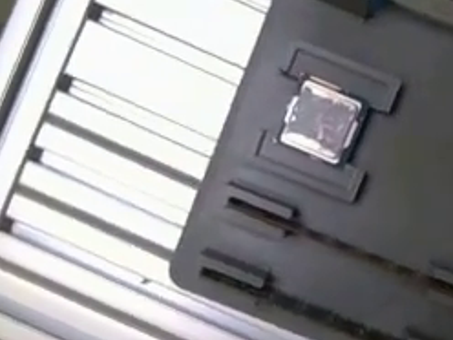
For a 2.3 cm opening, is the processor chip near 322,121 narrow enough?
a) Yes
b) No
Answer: b
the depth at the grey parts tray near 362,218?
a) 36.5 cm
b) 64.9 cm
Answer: a
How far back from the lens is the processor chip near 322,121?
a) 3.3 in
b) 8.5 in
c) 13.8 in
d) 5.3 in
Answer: c
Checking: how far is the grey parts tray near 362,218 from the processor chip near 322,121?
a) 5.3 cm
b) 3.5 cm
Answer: a
